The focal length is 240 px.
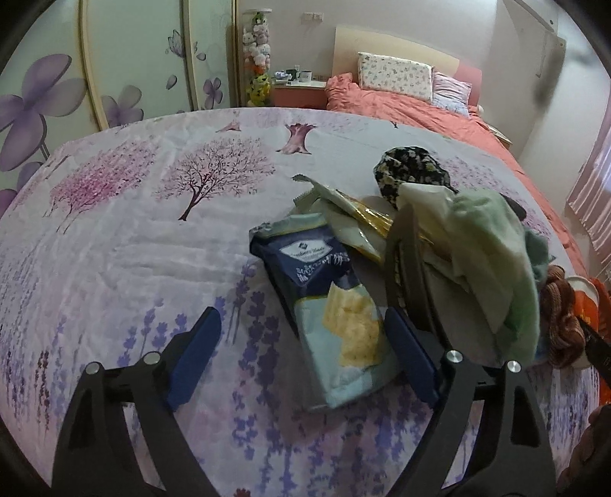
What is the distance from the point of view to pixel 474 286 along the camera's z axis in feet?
0.40

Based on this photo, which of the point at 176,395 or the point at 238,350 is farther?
the point at 238,350

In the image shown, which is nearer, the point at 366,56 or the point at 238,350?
the point at 238,350

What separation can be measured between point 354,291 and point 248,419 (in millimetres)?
86

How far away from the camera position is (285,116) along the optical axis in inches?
12.89

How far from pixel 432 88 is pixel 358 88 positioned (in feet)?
2.44

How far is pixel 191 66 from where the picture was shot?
974mm

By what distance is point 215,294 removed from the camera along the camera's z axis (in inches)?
5.41

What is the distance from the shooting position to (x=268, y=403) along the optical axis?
101 mm

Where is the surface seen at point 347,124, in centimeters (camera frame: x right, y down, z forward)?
(6.6, -19.3, 31.9)

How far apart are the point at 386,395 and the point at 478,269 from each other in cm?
8.9

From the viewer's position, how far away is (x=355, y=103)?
3.781ft

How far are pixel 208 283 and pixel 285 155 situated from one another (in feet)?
0.55

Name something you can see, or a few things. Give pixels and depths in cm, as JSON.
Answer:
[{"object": "floral-clothed table", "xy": [134, 237], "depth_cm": 16.1}]

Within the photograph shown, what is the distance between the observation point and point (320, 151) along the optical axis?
0.25 m

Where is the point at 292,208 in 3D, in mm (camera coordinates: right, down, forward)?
(-10, -34, 189)

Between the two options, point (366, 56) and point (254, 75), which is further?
point (254, 75)

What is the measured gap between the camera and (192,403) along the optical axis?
95mm
